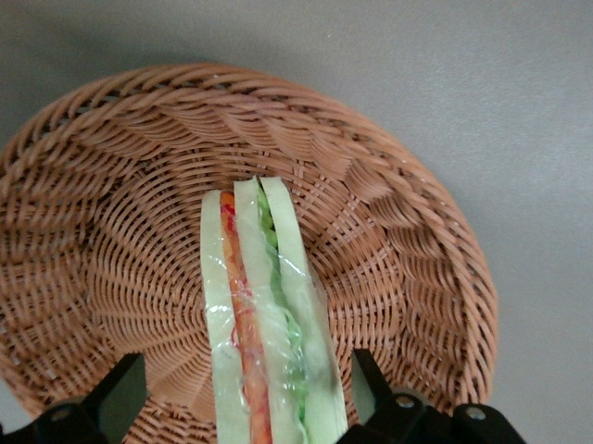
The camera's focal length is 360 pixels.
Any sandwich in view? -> Yes
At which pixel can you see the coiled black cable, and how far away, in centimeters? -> Coiled black cable not visible
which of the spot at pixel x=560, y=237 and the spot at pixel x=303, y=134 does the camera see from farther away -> The spot at pixel x=560, y=237
